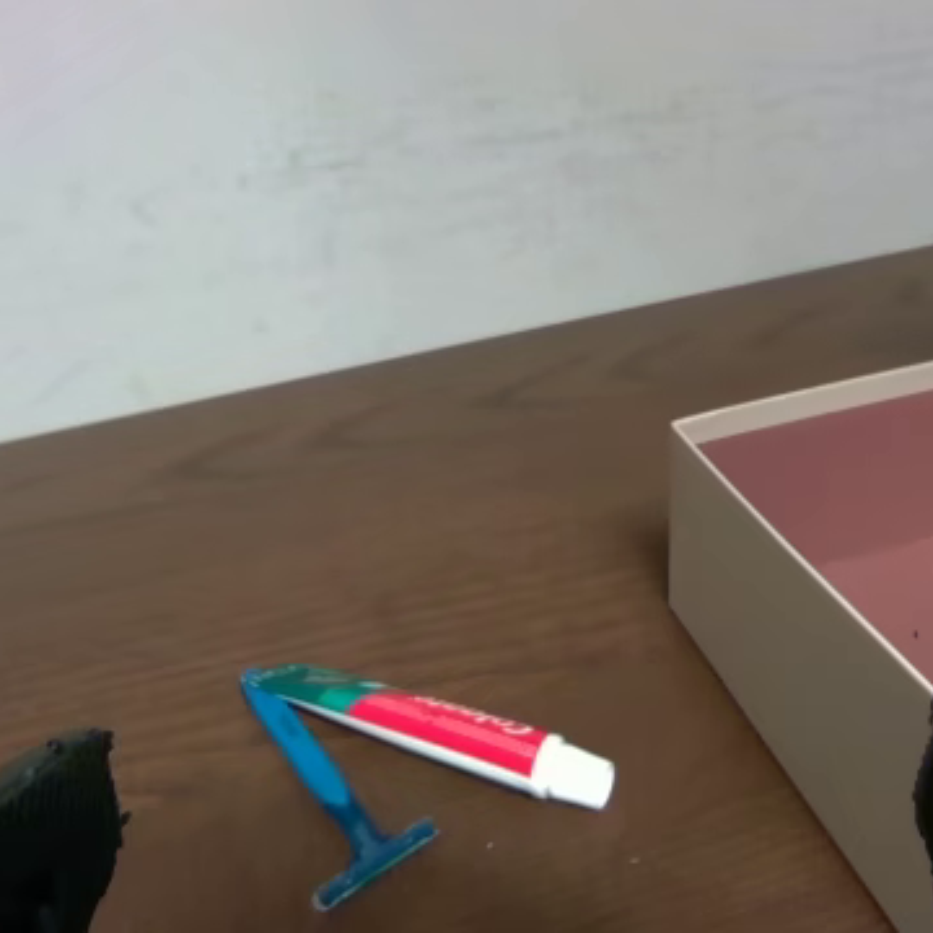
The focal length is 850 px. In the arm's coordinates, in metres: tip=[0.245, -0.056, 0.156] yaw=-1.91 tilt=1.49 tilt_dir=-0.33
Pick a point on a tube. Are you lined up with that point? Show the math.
Tube: pixel (522, 755)
Where the gripper would land if it went straight down: below the image
Gap right in the image ≈ -0.005 m
Gap up in the image ≈ 0.131 m
Image right, in the arm's axes = (cos(yaw), sin(yaw)) = (cos(-1.91), sin(-1.91)) = (-0.333, -0.943)
Image up, in the arm's axes = (-sin(yaw), cos(yaw)) = (0.943, -0.333)
Move = gap right × image right + gap up × image up = -0.005 × (-0.333, -0.943) + 0.131 × (0.943, -0.333) = (0.125, -0.039) m
New position = tip + move = (0.245, -0.056) + (0.125, -0.039) = (0.370, -0.095) m
Length of the move = √(0.125² + (-0.039)²) = 0.131 m
Lined up (within 0.02 m)? 0.131 ≥ 0.02, so no
